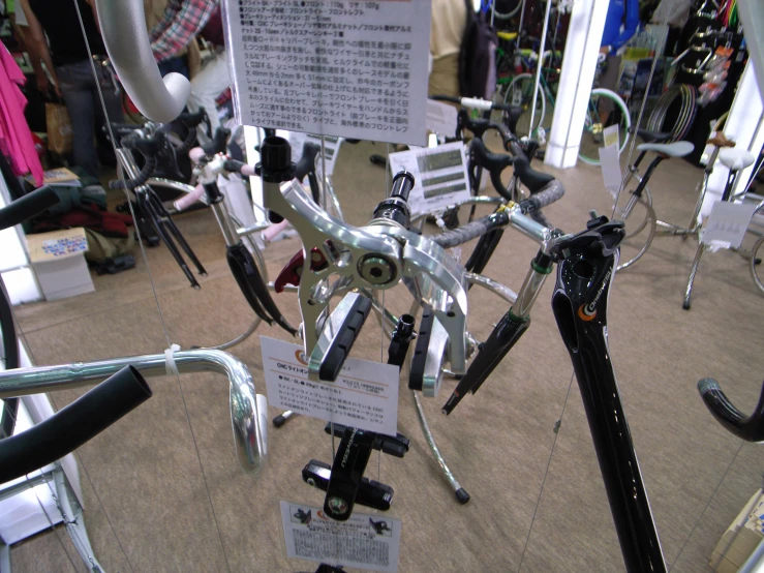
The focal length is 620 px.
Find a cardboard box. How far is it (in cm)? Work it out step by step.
Position in the image: (61, 263)
Edges: (50, 233), (72, 296)
Size in pixels = √((72 - 50)² + (296 - 233)²) = 67 px
Actual size ≈ 28.0 cm
Distance from the camera = focal length × actual size / size in pixels = 620 × 28.0 / 67 = 259.1 cm
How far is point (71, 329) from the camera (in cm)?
246.9
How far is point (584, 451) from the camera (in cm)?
195.5
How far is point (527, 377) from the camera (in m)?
2.27
